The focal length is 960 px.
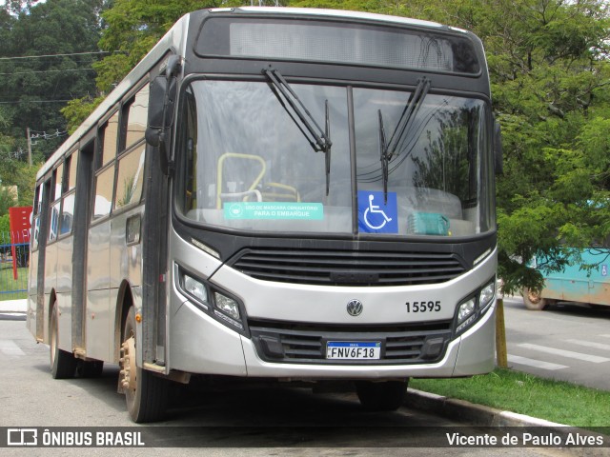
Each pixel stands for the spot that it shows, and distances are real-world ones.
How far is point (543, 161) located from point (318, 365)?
5.18 meters

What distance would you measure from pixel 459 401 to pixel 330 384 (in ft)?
6.20

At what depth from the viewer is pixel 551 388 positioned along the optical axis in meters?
10.4

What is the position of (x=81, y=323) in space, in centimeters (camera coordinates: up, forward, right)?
(-114, 1160, -269)

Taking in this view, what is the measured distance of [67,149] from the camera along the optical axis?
13.4 meters

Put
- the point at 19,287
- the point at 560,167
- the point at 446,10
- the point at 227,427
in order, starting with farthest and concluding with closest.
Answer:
the point at 19,287
the point at 446,10
the point at 560,167
the point at 227,427

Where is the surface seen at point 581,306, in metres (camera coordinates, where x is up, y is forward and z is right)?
(-2.03, 25.09, 7.22)

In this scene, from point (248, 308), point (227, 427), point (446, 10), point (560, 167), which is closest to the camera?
point (248, 308)

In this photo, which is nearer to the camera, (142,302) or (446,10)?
(142,302)

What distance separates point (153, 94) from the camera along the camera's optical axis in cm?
742

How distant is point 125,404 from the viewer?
10.5m

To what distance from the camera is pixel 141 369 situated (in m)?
8.16

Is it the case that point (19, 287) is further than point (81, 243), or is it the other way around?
point (19, 287)

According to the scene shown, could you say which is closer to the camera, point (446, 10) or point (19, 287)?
point (446, 10)

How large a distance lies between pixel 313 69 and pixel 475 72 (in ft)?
4.82

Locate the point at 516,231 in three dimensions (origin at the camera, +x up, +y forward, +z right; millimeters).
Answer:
(-37, 10734, 2355)

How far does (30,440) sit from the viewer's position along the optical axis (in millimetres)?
8023

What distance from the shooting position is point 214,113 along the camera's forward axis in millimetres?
7387

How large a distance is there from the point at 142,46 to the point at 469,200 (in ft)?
61.5

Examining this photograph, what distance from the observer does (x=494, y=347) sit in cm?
786

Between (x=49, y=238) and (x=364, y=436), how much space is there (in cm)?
797

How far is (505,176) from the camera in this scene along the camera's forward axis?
38.3 feet

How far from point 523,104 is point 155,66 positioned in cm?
491
